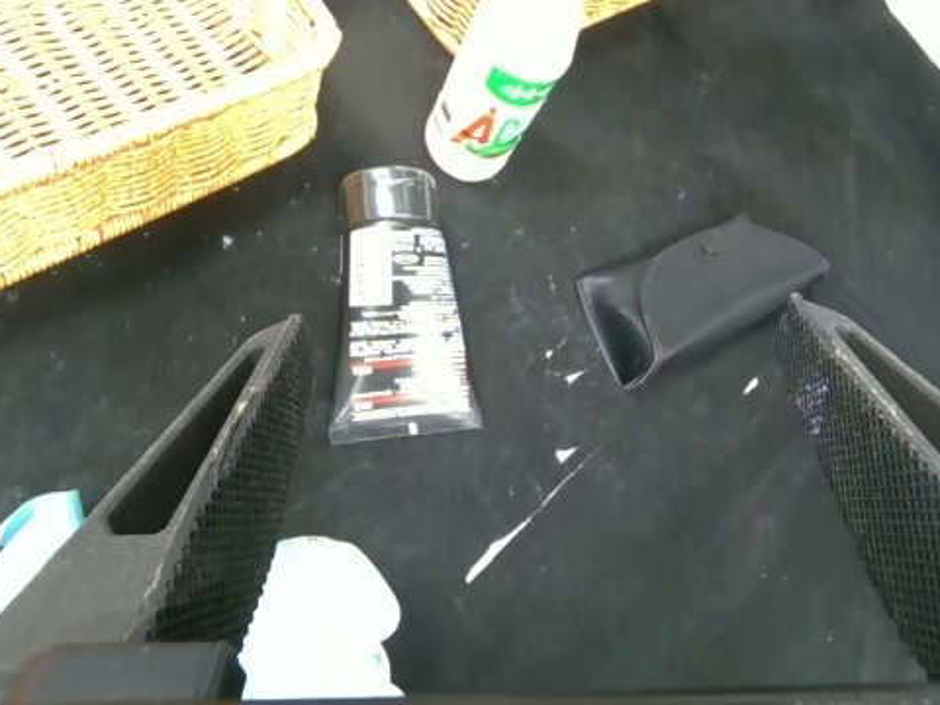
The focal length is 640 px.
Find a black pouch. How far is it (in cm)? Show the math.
Position in the image: (672, 302)
Opposite edges: (682, 241), (730, 337)
Span in the image = √((730 − 682)² + (337 − 241)²) = 107 px
True span ≈ 6.6 cm
Depth = focal length × true span ÷ span in the image = 640 × 6.6 ÷ 107 = 39.5 cm
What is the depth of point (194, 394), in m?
0.28
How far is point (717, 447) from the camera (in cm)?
37.4
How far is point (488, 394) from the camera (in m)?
0.33
